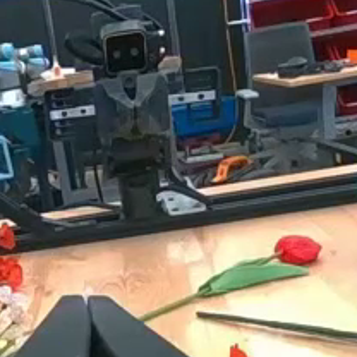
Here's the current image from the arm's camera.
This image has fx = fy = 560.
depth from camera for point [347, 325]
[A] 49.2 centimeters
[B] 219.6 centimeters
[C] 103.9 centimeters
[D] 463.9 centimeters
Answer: [A]
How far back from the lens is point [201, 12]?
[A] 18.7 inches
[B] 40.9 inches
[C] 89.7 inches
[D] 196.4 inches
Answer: [D]
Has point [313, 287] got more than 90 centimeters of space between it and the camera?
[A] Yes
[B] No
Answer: [B]
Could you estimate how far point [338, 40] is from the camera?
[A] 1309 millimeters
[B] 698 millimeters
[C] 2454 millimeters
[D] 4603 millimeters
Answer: [D]
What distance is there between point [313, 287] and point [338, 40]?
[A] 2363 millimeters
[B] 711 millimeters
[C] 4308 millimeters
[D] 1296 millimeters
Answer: [C]
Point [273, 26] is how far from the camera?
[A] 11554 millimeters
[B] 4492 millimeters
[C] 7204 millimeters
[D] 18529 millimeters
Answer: [B]
